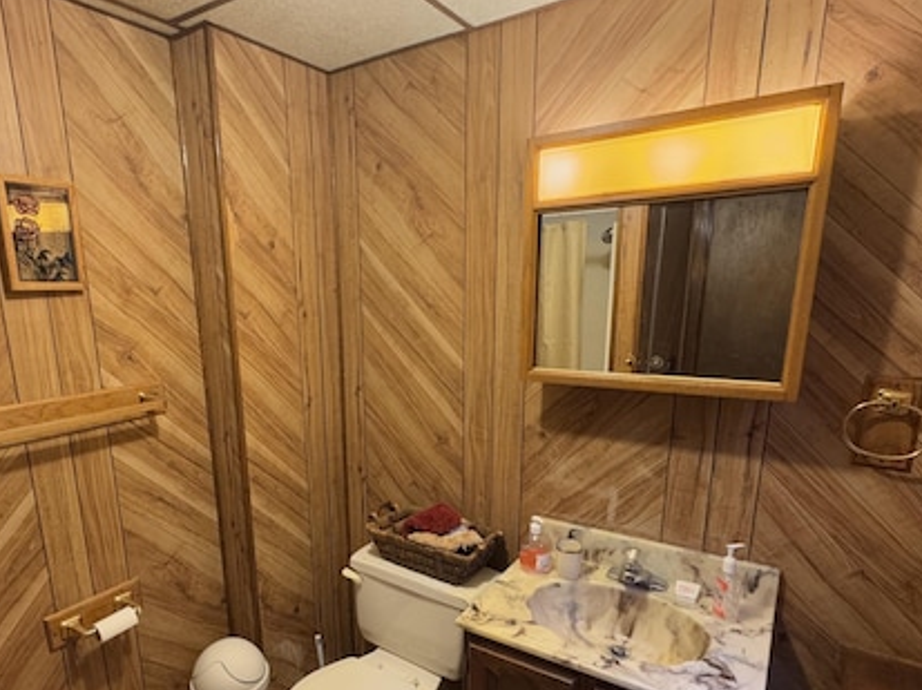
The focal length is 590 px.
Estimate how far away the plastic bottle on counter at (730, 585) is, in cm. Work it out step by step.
Opposite edges: (732, 542), (725, 619)
Physical size ≈ 19.8 cm
Size in pixels = √((732 − 725)² + (619 − 542)²) = 77 px
Distance = focal length × physical size / size in pixels = 590 × 19.8 / 77 = 151.7 cm
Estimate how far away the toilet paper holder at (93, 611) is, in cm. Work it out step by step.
Opposite edges: (47, 642), (139, 602)
Physical size ≈ 28.9 cm
Size in pixels = √((139 − 47)² + (642 − 602)²) = 100 px
Distance = focal length × physical size / size in pixels = 590 × 28.9 / 100 = 170.5 cm
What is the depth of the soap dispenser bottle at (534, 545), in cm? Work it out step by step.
Opposite edges: (534, 516), (534, 573)
Physical size ≈ 16.9 cm
Size in pixels = 573 − 516 = 57 px
Distance = focal length × physical size / size in pixels = 590 × 16.9 / 57 = 174.9 cm
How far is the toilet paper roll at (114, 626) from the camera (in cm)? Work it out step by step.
Opposite edges: (94, 634), (140, 609)
Physical size ≈ 15.1 cm
Size in pixels = √((140 − 94)² + (634 − 609)²) = 52 px
Distance = focal length × physical size / size in pixels = 590 × 15.1 / 52 = 171.3 cm
